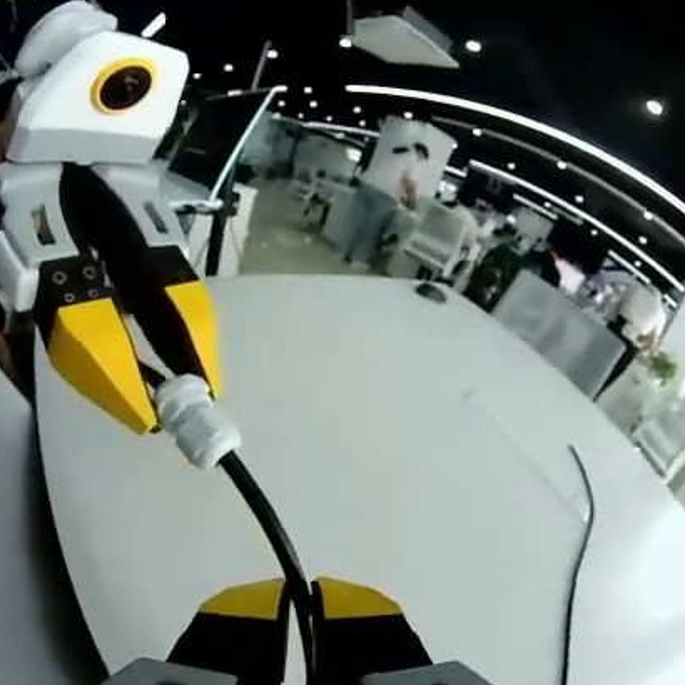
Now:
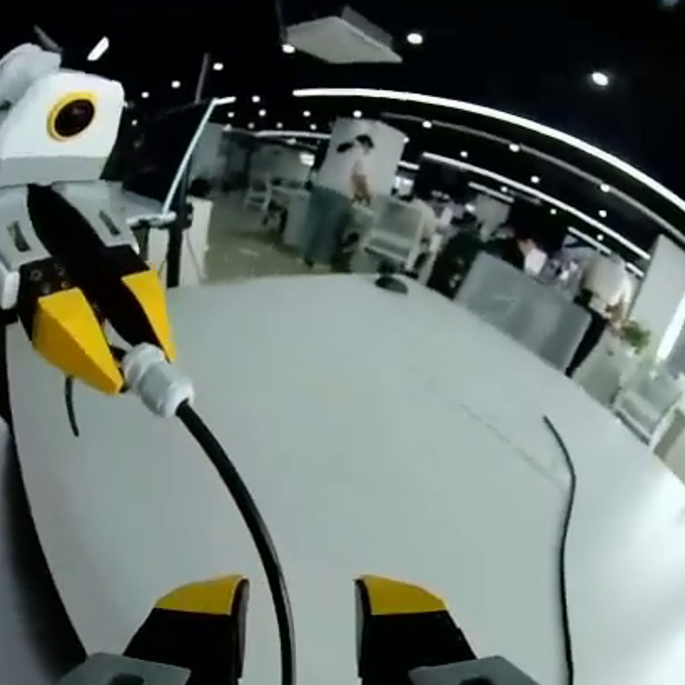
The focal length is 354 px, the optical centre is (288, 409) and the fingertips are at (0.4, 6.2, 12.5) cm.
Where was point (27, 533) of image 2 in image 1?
[46, 527]
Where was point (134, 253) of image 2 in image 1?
[182, 255]
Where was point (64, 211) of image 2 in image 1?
[103, 198]
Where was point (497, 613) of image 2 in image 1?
[498, 641]
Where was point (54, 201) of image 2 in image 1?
[92, 185]
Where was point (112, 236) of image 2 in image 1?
[158, 234]
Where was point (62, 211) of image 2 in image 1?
[101, 198]
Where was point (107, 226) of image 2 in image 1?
[153, 221]
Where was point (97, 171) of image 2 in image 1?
[147, 153]
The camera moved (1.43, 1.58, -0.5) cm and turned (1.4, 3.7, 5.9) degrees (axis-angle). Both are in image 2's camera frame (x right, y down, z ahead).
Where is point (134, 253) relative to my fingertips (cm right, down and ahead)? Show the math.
Match in image 1: (182, 255)
Lens distortion: too large to triangulate
Estimated depth ≈ 15.3 cm
Right of the camera ≈ -7.7 cm
Down from the camera ≈ -7.8 cm
Offset = (right, down, depth) − fingertips = (-7.7, -7.8, 15.3) − (0.4, 6.2, 12.5) = (-8.1, -14.0, 2.8) cm
If I closed now, would that point be between the fingertips? no
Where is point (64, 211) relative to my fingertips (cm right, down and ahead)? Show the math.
Match in image 1: (103, 198)
Lens distortion: too large to triangulate
Estimated depth ≈ 13.6 cm
Right of the camera ≈ -11.7 cm
Down from the camera ≈ -10.4 cm
Offset = (right, down, depth) − fingertips = (-11.7, -10.4, 13.6) − (0.4, 6.2, 12.5) = (-12.1, -16.6, 1.1) cm
If I closed now, would that point be between the fingertips? no
